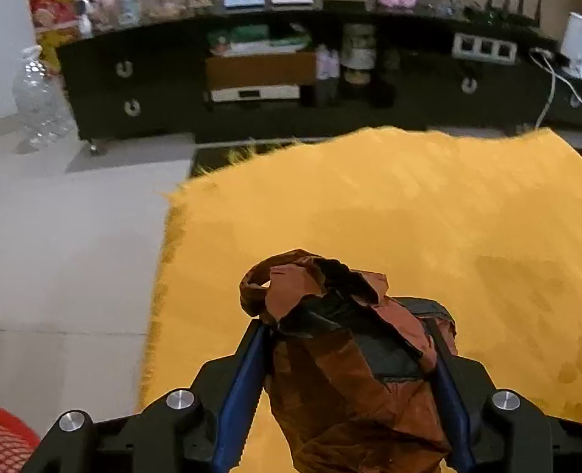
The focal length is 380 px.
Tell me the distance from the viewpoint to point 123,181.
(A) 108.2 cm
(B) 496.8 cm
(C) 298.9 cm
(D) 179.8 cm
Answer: (A)
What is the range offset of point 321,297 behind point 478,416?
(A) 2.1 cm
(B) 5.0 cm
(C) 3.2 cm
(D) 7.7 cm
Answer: (C)
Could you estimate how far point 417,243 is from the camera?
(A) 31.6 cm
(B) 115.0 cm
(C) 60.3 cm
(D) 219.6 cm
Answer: (A)
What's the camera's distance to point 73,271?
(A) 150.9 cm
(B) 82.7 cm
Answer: (B)
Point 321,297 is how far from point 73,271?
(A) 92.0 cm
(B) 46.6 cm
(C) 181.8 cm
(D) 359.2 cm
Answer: (A)
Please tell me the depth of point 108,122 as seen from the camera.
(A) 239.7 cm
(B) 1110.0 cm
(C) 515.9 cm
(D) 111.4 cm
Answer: (D)
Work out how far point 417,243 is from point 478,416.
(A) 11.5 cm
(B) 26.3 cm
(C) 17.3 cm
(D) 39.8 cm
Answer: (B)
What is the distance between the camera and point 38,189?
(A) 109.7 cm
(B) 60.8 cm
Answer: (A)
